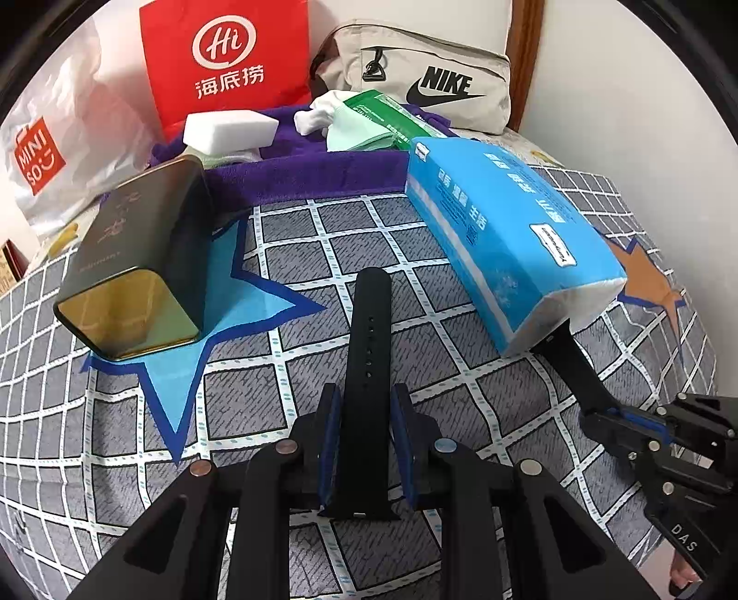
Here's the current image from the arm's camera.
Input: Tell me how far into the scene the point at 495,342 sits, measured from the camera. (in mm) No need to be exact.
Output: Around 140 mm
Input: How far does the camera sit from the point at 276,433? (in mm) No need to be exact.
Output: Around 112 mm
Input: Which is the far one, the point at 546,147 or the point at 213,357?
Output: The point at 546,147
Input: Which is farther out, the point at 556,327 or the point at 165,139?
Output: The point at 165,139
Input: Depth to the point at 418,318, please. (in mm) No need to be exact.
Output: Around 152 mm
